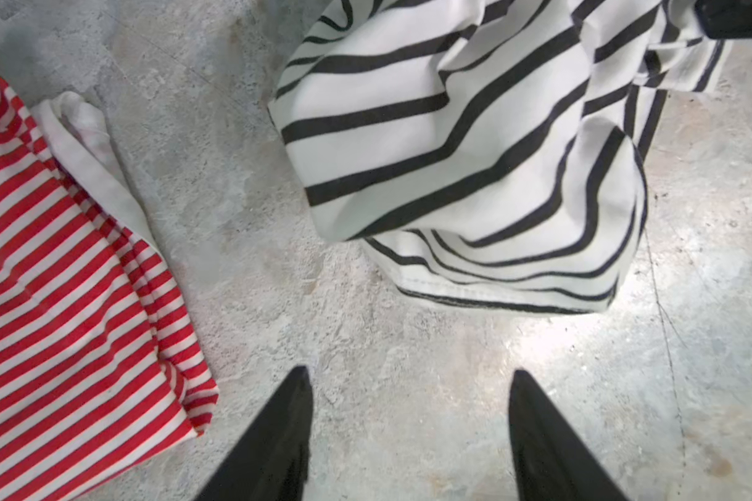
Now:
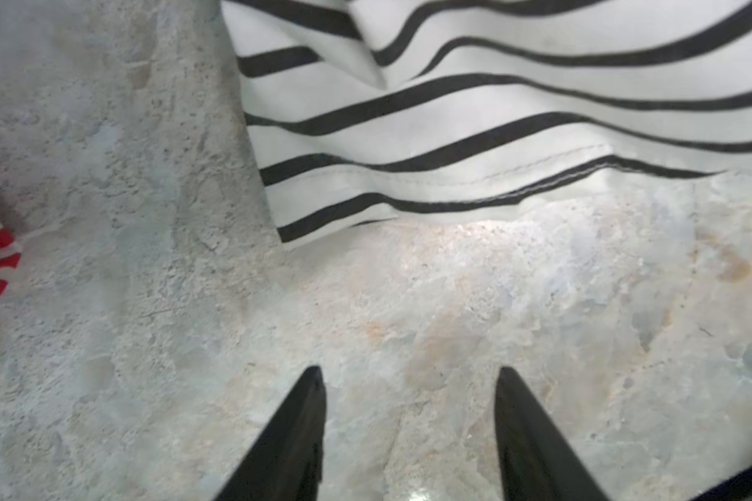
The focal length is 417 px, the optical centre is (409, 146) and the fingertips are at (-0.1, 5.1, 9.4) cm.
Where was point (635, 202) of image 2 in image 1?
[630, 401]
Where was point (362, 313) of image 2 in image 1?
[428, 466]
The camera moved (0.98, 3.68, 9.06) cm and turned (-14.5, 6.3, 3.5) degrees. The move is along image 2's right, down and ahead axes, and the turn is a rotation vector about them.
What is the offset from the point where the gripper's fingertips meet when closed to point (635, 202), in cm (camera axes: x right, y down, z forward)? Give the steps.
Same point in image 1: (630, 401)
Lens distortion: small
Corrected for the turn = (630, 401) rotated by (14.5, -6.3, -3.5) degrees = (565, 255)
Shift in x = 565 - 635 = -70 px
Pixels from centre = 565 - 409 = 156 px
Depth = (focal length × move right - pixels from centre × move ahead) / shift = (417 × 0.98 - 156 × 9.06) / (-70) = (408.66 - 1413.36) / (-70) = -1004.7 / (-70) = 14.4 cm
Right of the camera = (x - centre x) × depth / focal length = (635 - 409) × 14.4 / 417 = 7.8 cm
Down from the camera = (y - centre y) × depth / focal length = (202 - 146) × 14.4 / 417 = 1.9 cm
From the fingertips = (right, down, depth) - fingertips = (7.8, 1.9, 14.4) - (-0.1, 5.1, 9.4) = (7.9, -3.2, 5.0) cm
Between the fingers? no
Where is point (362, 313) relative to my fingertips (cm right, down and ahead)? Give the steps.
Same point in image 1: (428, 466)
Lens distortion: small
Corrected for the turn = (428, 466) rotated by (14.5, -6.3, -3.5) degrees = (396, 323)
Shift in x = 396 - 362 = 34 px
Pixels from centre = 396 - 409 = -13 px
Depth = (focal length × move right - pixels from centre × move ahead) / shift = (417 × 0.98 - (-13) × 9.06) / 34 = (408.66 - (-117.78)) / 34 = 526.44 / 34 = 15.5 cm
Right of the camera ≈ -1.7 cm
Down from the camera ≈ 5.8 cm
From the fingertips = (right, down, depth) - fingertips = (-1.7, 5.8, 15.5) - (-0.1, 5.1, 9.4) = (-1.6, 0.7, 6.1) cm
Between the fingers? no
